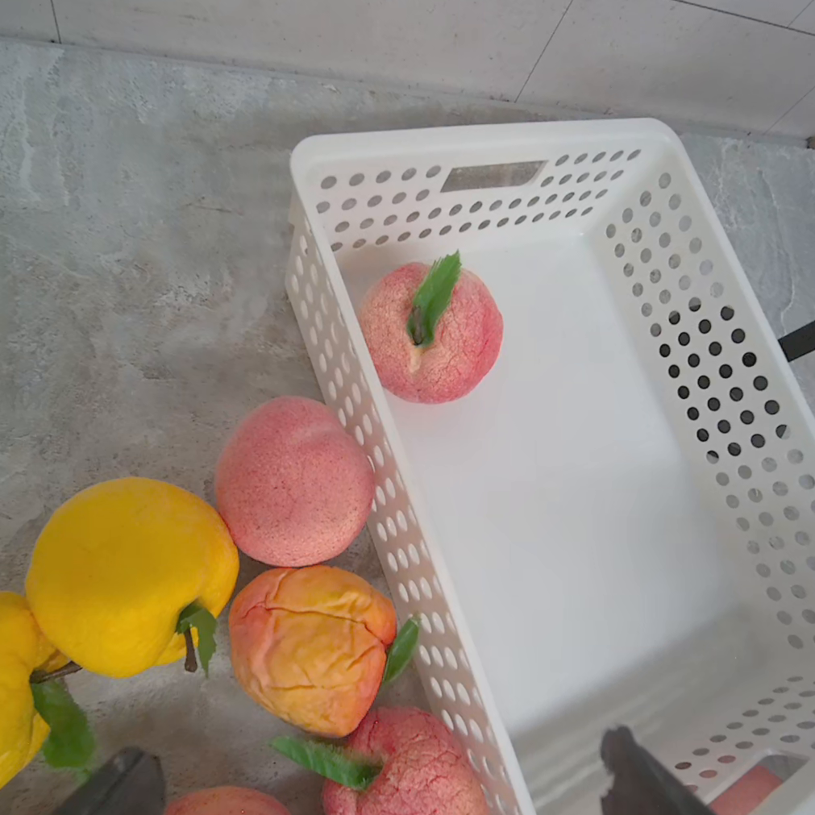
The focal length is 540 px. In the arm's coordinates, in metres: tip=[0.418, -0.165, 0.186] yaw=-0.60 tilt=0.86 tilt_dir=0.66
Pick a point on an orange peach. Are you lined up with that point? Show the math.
Orange peach: pixel (313, 626)
Where the gripper would land if it went straight down: (278, 702)
Offset right in the picture ≈ 0.011 m
Offset up in the picture ≈ 0.026 m
Picture right, in the arm's axes = (cos(yaw), sin(yaw)) = (cos(-0.60), sin(-0.60)) = (0.825, -0.565)
Picture up, in the arm's axes = (-sin(yaw), cos(yaw)) = (0.565, 0.825)
Move = offset right × picture right + offset up × picture up = 0.011 × (0.825, -0.565) + 0.026 × (0.565, 0.825) = (0.024, 0.015) m
New position = tip + move = (0.418, -0.165) + (0.024, 0.015) = (0.442, -0.150) m
Distance to move = √(0.024² + 0.015²) = 0.028 m
Lined up (within 0.02 m)? 0.028 ≥ 0.02, so no
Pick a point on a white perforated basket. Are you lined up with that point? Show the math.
White perforated basket: pixel (625, 549)
Where the gripper would land if it went straight down: (278, 702)
Offset right in the picture ≈ 0.209 m
Offset up in the picture ≈ 0.073 m
Picture right, in the arm's axes = (cos(yaw), sin(yaw)) = (cos(-0.60), sin(-0.60)) = (0.825, -0.565)
Picture up, in the arm's axes = (-sin(yaw), cos(yaw)) = (0.565, 0.825)
Move = offset right × picture right + offset up × picture up = 0.209 × (0.825, -0.565) + 0.073 × (0.565, 0.825) = (0.214, -0.058) m
New position = tip + move = (0.418, -0.165) + (0.214, -0.058) = (0.632, -0.223) m
Distance to move = √(0.214² + (-0.058)²) = 0.222 m
Lined up (within 0.02 m)? 0.222 ≥ 0.02, so no
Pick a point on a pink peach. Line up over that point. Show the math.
Pink peach: pixel (292, 471)
Where the gripper would land if it went straight down: (278, 702)
Offset right in the picture ≈ -0.005 m, after correcting for the viewing angle (in raw pixels, the point is right of the landing spot)
Offset up in the picture ≈ 0.078 m
Picture right, in the arm's axes = (cos(yaw), sin(yaw)) = (cos(-0.60), sin(-0.60)) = (0.825, -0.565)
Picture up, in the arm's axes = (-sin(yaw), cos(yaw)) = (0.565, 0.825)
Move = offset right × picture right + offset up × picture up = -0.005 × (0.825, -0.565) + 0.078 × (0.565, 0.825) = (0.040, 0.067) m
New position = tip + move = (0.418, -0.165) + (0.040, 0.067) = (0.458, -0.098) m
Distance to move = √(0.040² + 0.067²) = 0.078 m
Lined up already (within 0.02 m)? 0.078 ≥ 0.02, so no
